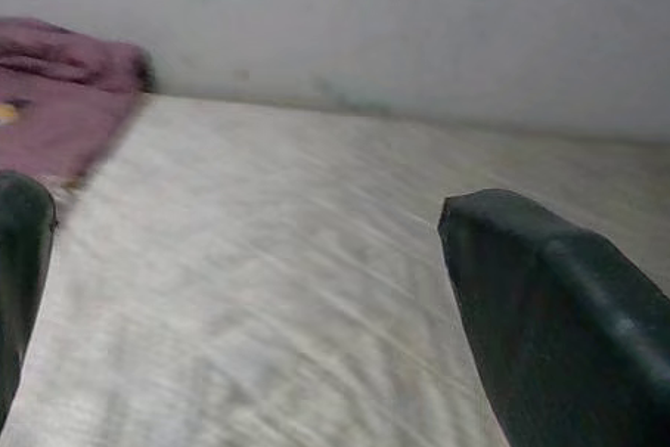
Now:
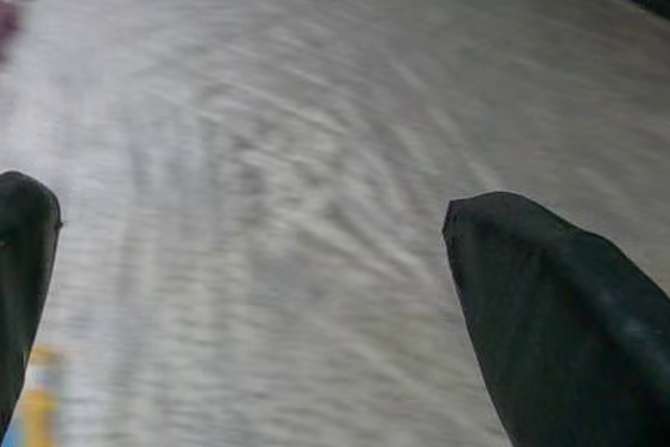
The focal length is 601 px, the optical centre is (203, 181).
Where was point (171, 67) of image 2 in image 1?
[194, 282]
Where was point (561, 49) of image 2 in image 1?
out of view
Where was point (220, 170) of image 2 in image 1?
[200, 435]
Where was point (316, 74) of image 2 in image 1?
[351, 298]
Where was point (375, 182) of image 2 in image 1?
out of view
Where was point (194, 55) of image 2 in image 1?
[222, 266]
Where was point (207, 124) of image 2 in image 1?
[206, 365]
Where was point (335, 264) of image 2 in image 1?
out of view
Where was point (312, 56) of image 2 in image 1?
[353, 273]
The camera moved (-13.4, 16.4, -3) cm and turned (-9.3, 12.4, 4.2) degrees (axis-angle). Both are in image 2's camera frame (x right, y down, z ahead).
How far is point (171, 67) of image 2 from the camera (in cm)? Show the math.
Match in image 1: (194, 282)
Lens distortion: small
With the camera's turn undone = (194, 282) rotated by (9.3, -12.4, -4.2) degrees = (66, 190)
Shift in y = 190 − 67 = 123 px
Pixels from centre = 190 − 181 = 9 px
Depth = (focal length × move down − pixels from centre × move ahead) ÷ shift = (601 × 16.4 − 9 × (-3)) ÷ 123 = (9856.4 − (-27)) ÷ 123 = 9883.4 ÷ 123 = 80.4 cm
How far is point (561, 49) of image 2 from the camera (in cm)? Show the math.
Match in image 1: out of view, so can't triangulate
Depth ≈ 105.4 cm
